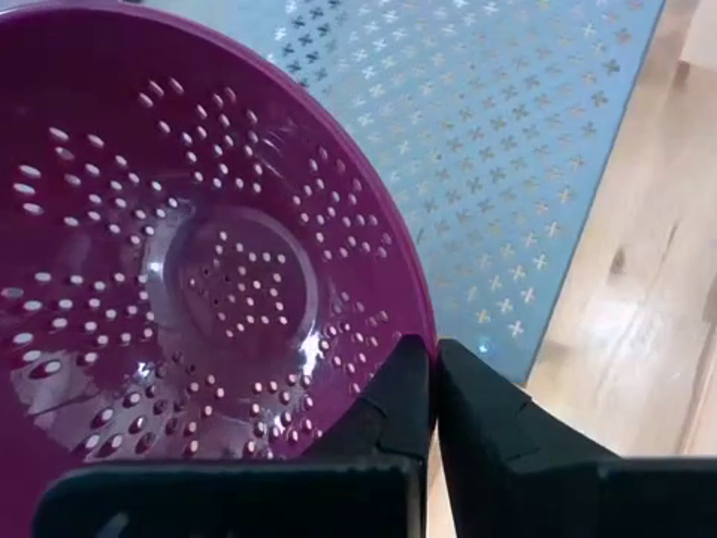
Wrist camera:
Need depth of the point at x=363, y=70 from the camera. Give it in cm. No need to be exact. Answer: 25 cm.
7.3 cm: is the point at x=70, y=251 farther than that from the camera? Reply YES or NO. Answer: YES.
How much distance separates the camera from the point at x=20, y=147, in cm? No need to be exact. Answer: 14 cm.
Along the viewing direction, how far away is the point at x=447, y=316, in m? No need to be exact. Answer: 0.22 m.
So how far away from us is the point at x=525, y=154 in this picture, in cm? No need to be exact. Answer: 22 cm.
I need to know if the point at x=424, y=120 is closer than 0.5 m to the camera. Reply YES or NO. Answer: YES.
